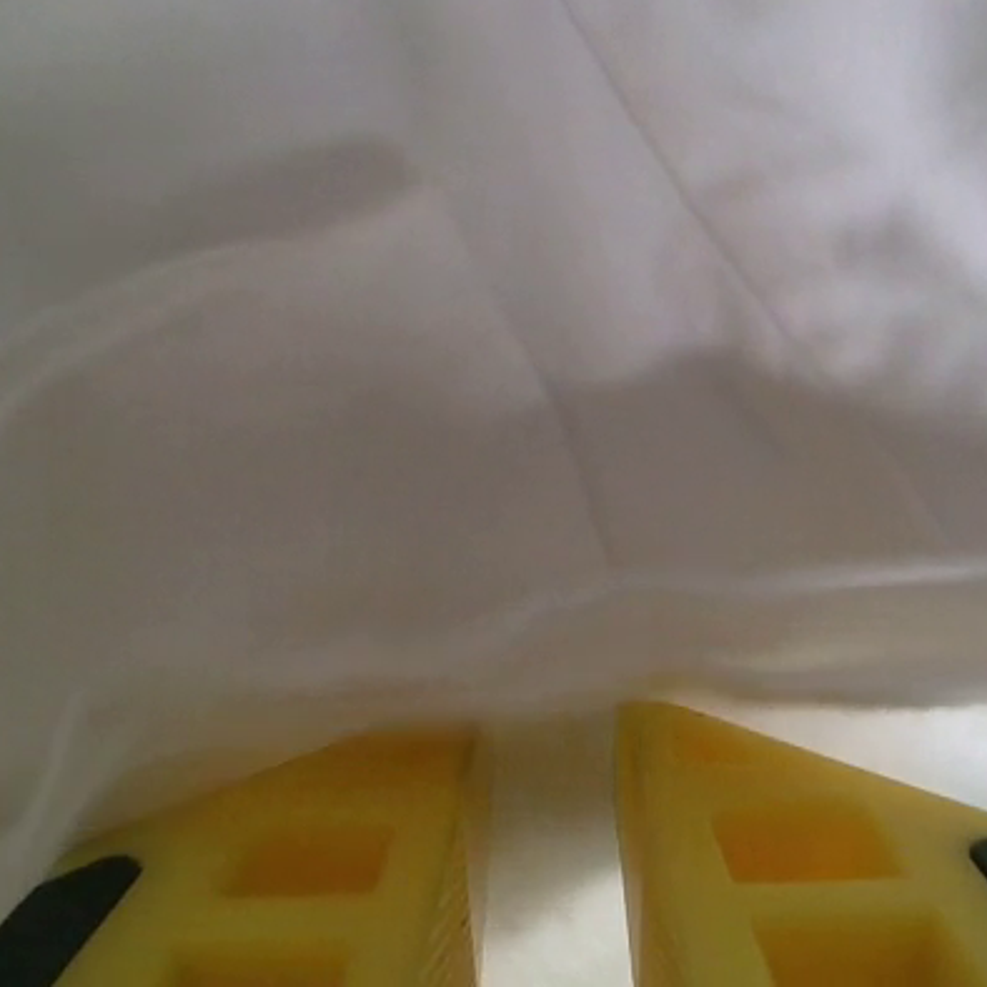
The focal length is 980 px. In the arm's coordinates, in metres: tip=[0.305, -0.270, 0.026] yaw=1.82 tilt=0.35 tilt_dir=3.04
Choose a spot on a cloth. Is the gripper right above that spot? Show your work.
Cloth: pixel (354, 259)
Going straight down, the gripper lands at: (546, 708)
Offset right in the picture ~ -0.017 m
Offset up in the picture ~ 0.047 m
Picture right, in the arm's axes = (cos(yaw), sin(yaw)) = (cos(1.82), sin(1.82)) = (-0.247, 0.969)
Picture up, in the arm's axes = (-sin(yaw), cos(yaw)) = (-0.969, -0.247)
Move = offset right * picture right + offset up * picture up = -0.017 * (-0.247, 0.969) + 0.047 * (-0.969, -0.247) = (-0.041, -0.028) m
Target = tip + move = (0.305, -0.270) + (-0.041, -0.028) = (0.264, -0.298) m
Distance to move = sqrt((-0.041)**2 + (-0.028)**2) = 0.050 m
Lined up (within 0.02 m)? 0.050 >= 0.02, so no
